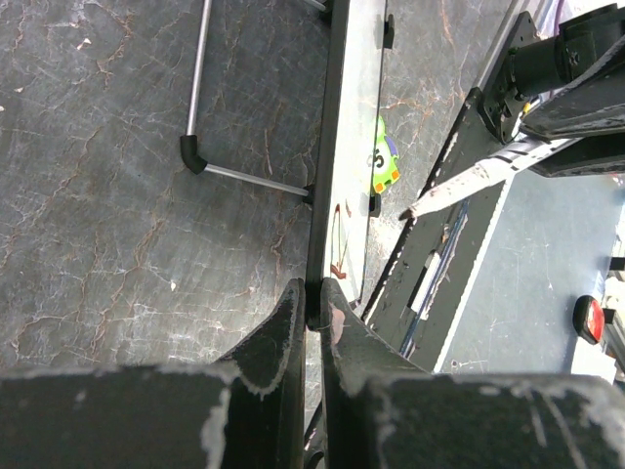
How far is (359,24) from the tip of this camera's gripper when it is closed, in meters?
0.109

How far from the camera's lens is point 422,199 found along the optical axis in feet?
0.501

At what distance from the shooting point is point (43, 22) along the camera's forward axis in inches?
9.03

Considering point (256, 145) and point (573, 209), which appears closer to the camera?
point (256, 145)

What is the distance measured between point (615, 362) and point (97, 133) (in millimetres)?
916

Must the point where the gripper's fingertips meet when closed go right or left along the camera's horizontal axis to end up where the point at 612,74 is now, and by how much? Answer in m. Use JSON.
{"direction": "right", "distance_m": 0.102}

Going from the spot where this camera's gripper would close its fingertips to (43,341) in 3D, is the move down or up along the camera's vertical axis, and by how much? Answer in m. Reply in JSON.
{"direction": "down", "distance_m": 0.039}

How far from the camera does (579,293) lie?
0.687 m

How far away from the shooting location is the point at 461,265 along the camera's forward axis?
471mm

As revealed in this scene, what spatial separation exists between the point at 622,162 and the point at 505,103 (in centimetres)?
43.5

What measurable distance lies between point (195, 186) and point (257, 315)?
103mm

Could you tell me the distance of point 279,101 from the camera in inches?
12.79

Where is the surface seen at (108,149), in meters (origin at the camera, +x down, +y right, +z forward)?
(-0.050, -0.120, 0.249)

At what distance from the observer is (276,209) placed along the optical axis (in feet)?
1.058

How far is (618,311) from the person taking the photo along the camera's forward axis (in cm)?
74.6

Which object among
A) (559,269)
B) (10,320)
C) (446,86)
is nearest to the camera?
(10,320)

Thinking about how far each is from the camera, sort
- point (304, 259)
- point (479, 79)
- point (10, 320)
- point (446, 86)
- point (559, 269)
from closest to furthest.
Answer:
point (10, 320)
point (304, 259)
point (446, 86)
point (479, 79)
point (559, 269)

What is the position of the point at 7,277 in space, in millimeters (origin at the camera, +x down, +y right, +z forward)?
(22, -158, 218)

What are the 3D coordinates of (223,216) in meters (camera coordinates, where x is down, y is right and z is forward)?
(-0.012, -0.062, 0.294)

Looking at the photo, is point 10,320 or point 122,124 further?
point 122,124

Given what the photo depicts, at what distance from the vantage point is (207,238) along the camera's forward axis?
0.287m

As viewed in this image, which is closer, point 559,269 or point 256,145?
point 256,145

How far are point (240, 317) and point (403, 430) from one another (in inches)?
11.05

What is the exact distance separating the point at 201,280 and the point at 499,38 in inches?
19.25

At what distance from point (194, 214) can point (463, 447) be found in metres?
0.268

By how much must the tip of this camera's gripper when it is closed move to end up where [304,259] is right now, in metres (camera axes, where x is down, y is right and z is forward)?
(0.001, -0.007, 0.189)

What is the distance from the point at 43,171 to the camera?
229 millimetres
